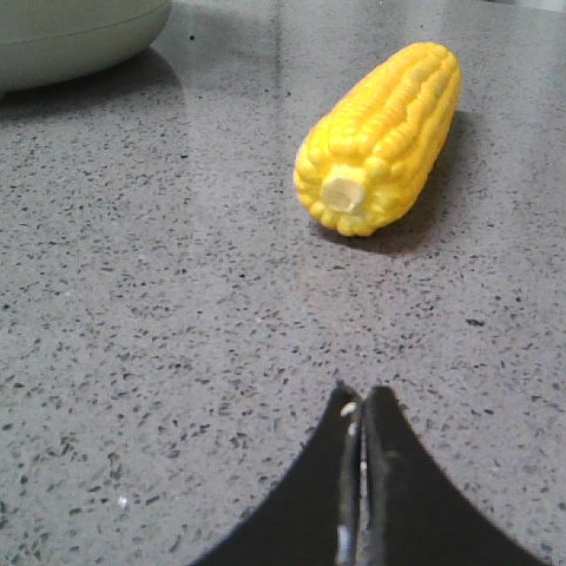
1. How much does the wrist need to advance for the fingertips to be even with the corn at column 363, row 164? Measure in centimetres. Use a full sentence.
To be level with the corn at column 363, row 164, the gripper must still advance 10.7 cm.
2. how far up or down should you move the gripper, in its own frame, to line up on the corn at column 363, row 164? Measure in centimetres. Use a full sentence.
The up/down move of the end effector in its own frame that lines it up with the corn at column 363, row 164 is 3.4 cm up.
